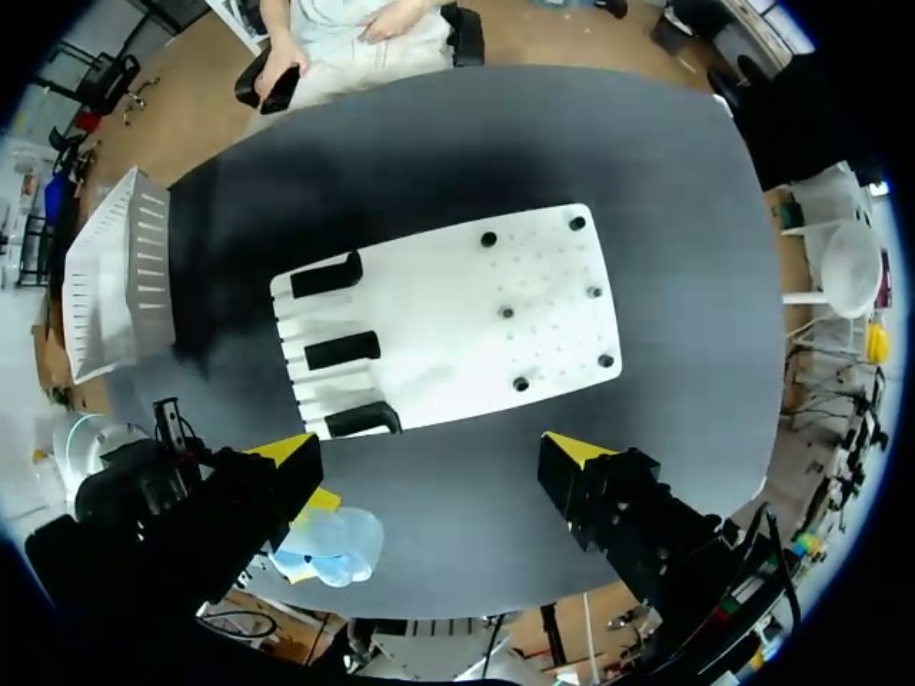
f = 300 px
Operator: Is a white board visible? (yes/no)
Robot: yes
